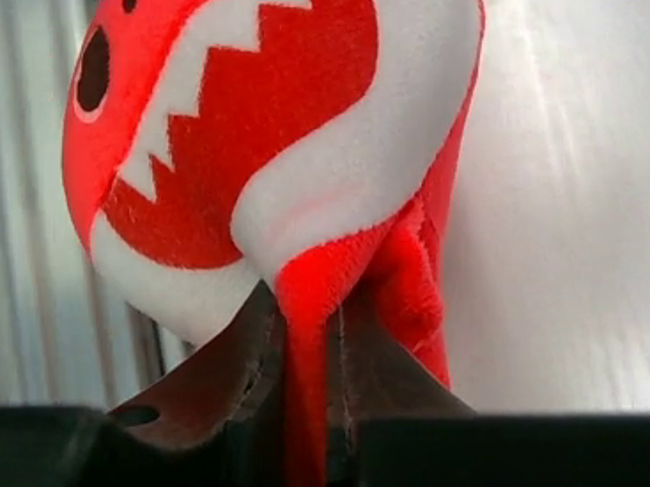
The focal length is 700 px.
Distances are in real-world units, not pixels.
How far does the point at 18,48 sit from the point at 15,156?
5.9 centimetres

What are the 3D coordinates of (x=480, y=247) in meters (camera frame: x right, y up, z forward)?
(0.065, -0.001, 0.294)

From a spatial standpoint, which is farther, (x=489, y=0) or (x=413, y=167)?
(x=489, y=0)

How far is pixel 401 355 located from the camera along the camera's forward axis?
3.75 inches

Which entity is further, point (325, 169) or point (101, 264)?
point (101, 264)

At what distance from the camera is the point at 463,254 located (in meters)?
0.296

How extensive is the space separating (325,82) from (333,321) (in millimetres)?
43

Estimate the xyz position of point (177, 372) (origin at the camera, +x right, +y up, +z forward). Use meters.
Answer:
(-0.019, -0.016, 0.091)

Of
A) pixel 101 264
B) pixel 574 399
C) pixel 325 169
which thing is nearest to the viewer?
pixel 325 169

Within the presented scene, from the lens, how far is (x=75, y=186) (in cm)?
16.2

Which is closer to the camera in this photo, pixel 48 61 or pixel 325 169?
pixel 325 169

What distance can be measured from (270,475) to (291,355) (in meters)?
0.029

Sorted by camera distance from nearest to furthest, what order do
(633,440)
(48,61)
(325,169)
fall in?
(633,440) < (325,169) < (48,61)

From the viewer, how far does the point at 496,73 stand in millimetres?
297

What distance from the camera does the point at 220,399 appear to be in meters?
0.081

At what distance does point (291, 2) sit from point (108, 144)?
52 millimetres

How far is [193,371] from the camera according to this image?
9.1 cm

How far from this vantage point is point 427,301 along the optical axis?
12.9 cm

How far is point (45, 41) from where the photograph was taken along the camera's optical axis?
363 mm

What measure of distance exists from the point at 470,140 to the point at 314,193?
19.3 cm

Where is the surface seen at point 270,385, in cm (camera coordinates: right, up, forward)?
(-0.7, -1.7, 8.6)

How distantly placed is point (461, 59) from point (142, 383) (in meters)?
0.251

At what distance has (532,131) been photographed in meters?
0.291
